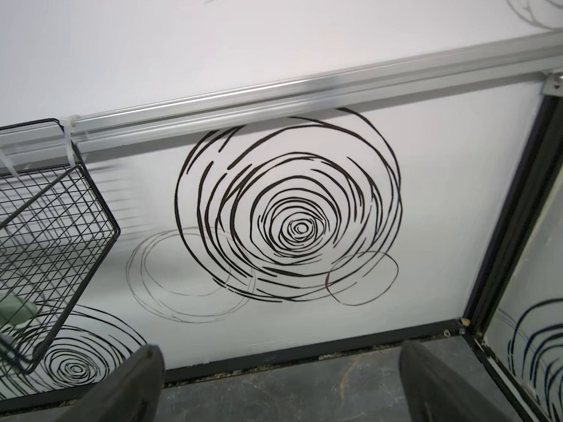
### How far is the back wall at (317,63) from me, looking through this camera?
Around 26.1 cm.

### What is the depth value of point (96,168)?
Roughly 29.9 cm from the viewpoint.

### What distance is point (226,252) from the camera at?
38.4 cm from the camera.

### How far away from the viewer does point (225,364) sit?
I'd say 48.5 cm.

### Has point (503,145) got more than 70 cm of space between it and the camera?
No

